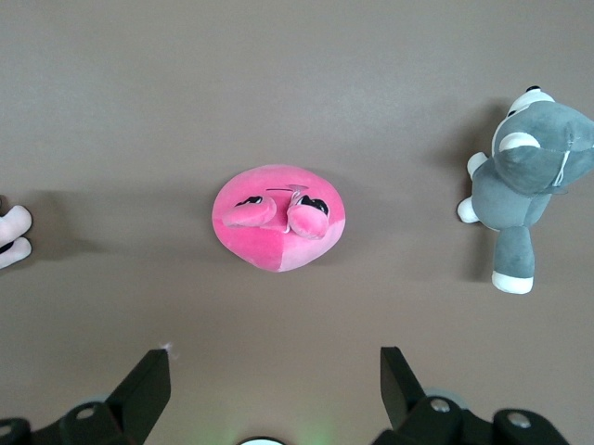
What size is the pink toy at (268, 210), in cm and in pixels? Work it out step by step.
Real span ≈ 18.6 cm
Edge pixels: (225, 186), (331, 246)
Span in pixels = √((331 - 225)² + (246 - 186)²) = 122 px
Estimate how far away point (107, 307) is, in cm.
63.1
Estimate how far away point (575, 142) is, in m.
0.403
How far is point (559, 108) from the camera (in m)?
0.418
